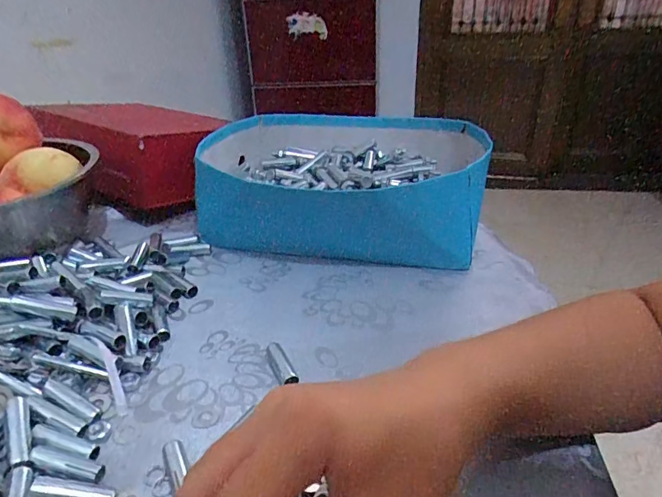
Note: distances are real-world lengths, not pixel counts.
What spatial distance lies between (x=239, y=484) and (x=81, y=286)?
290 mm

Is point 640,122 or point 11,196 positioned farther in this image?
point 640,122

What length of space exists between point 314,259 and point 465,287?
0.146 m

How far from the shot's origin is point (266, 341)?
0.352m

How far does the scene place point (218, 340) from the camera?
14.05 inches

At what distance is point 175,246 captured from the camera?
479mm

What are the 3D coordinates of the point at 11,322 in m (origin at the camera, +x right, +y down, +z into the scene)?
(-0.221, 0.052, 0.320)

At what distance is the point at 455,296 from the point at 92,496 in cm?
29.7

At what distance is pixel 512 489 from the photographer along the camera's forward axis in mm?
236

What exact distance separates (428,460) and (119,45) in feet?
4.107

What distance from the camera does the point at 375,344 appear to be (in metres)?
0.349

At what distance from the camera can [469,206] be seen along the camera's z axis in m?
0.432

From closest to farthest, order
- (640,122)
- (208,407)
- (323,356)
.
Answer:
1. (208,407)
2. (323,356)
3. (640,122)

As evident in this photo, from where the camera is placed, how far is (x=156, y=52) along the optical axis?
1122 millimetres

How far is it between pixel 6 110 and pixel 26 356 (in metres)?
0.294

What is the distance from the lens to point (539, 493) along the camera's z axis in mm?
237

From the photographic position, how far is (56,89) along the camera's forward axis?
1.048m

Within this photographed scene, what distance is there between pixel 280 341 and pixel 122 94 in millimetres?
1261

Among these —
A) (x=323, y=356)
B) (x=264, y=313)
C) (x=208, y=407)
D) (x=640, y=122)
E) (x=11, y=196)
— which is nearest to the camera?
(x=208, y=407)

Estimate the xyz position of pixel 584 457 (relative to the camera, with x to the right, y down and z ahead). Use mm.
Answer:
(143, 118, 261)

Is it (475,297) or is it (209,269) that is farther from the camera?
(209,269)

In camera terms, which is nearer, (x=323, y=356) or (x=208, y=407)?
(x=208, y=407)

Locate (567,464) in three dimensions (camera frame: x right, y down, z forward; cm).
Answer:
(13.0, 11.9, 25.6)
